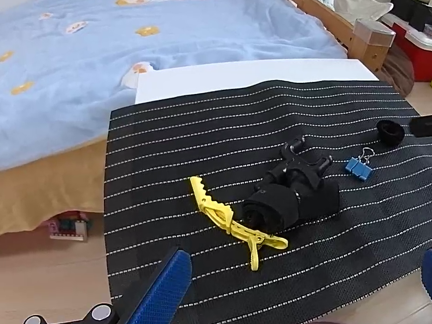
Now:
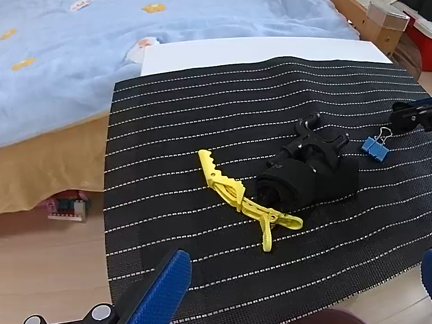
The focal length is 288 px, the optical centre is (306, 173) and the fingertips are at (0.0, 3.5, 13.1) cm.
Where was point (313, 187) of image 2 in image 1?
[296, 209]
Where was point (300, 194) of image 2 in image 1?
[283, 217]
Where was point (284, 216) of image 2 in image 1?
[269, 237]
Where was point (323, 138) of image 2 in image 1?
[307, 160]
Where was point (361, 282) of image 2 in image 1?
[344, 297]
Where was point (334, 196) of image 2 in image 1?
[317, 216]
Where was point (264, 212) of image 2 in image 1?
[251, 234]
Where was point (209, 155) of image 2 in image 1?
[200, 181]
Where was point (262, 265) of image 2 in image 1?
[251, 283]
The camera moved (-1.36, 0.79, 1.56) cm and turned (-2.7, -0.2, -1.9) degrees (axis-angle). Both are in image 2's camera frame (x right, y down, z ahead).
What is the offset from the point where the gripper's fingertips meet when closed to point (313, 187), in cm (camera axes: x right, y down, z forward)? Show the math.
In image 1: (296, 209)
Lens distortion: small
With the camera's turn undone = (296, 209) rotated by (2.7, 0.2, 1.9) degrees = (296, 195)
Shift in x = 296 − 313 = -17 px
Pixels from centre = 296 − 306 = -10 px
Depth = (focal length × move right − pixels from centre × move ahead) ÷ shift = (288 × (-1.36) − (-10) × 1.56) ÷ (-17) = (-391.68 − (-15.6)) ÷ (-17) = -376.08 ÷ (-17) = 22.1 cm
Right of the camera = (x − centre x) × depth ÷ focal length = (313 − 306) × 22.1 ÷ 288 = 0.5 cm
Down from the camera = (y − centre y) × depth ÷ focal length = (187 − 173) × 22.1 ÷ 288 = 1.1 cm
From the fingertips = (right, down, depth) − fingertips = (0.5, 1.1, 22.1) − (0.0, 3.5, 13.1) = (0.5, -2.4, 9.0) cm
If I closed now, would that point be between the fingertips? no
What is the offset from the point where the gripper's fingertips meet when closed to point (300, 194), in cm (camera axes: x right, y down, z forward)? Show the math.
In image 1: (283, 217)
Lens distortion: small
With the camera's turn undone = (283, 217) rotated by (2.7, 0.2, 1.9) degrees = (283, 202)
Shift in x = 283 − 300 = -17 px
Pixels from centre = 283 − 306 = -23 px
Depth = (focal length × move right − pixels from centre × move ahead) ÷ shift = (288 × (-1.36) − (-23) × 1.56) ÷ (-17) = (-391.68 − (-35.88)) ÷ (-17) = -355.8 ÷ (-17) = 20.9 cm
Right of the camera = (x − centre x) × depth ÷ focal length = (300 − 306) × 20.9 ÷ 288 = -0.4 cm
Down from the camera = (y − centre y) × depth ÷ focal length = (194 − 173) × 20.9 ÷ 288 = 1.5 cm
From the fingertips = (right, down, depth) − fingertips = (-0.4, 1.5, 20.9) − (0.0, 3.5, 13.1) = (-0.4, -2.0, 7.8) cm
If I closed now, would that point be between the fingertips? no
